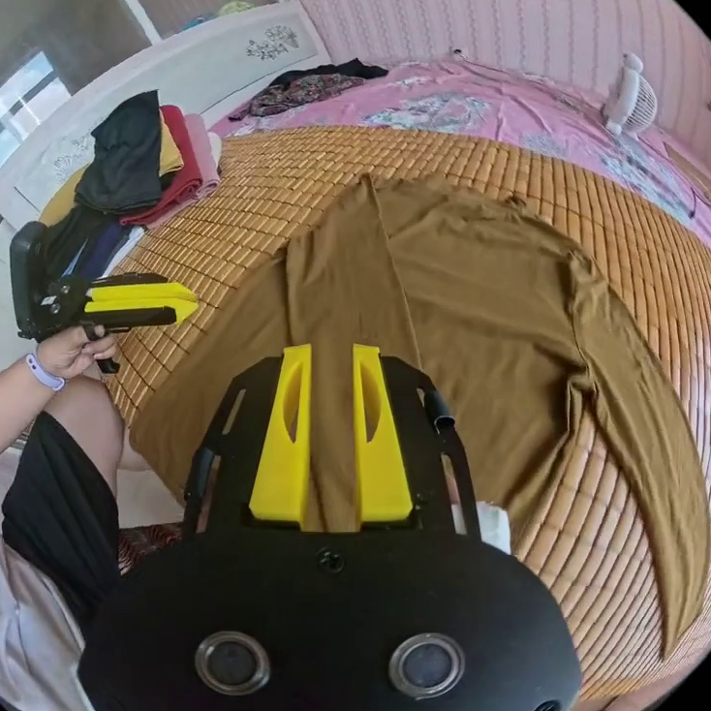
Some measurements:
- the point at x=521, y=242 camera depth: 294 mm
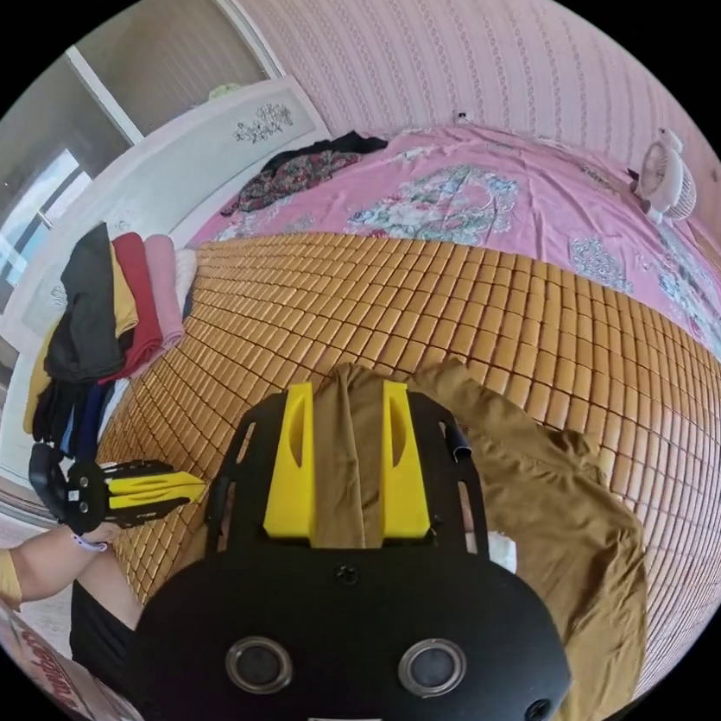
- the point at x=283, y=379 camera depth: 281 mm
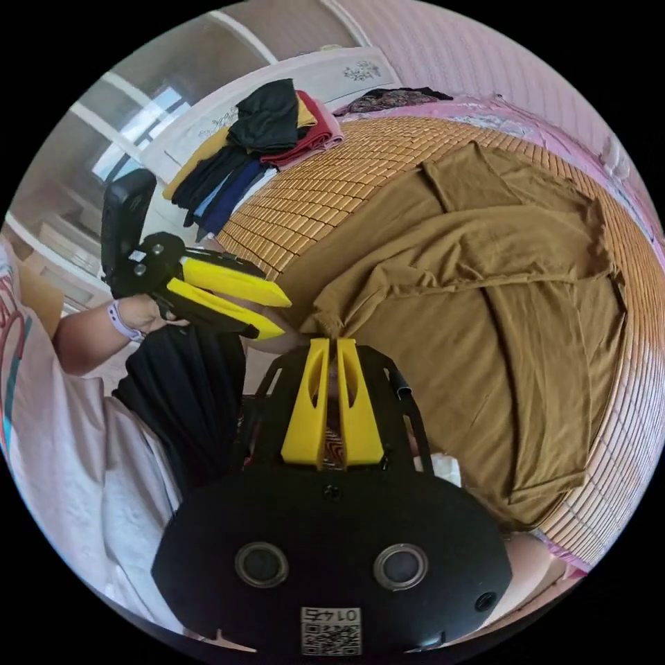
- the point at x=201, y=231 camera depth: 495 mm
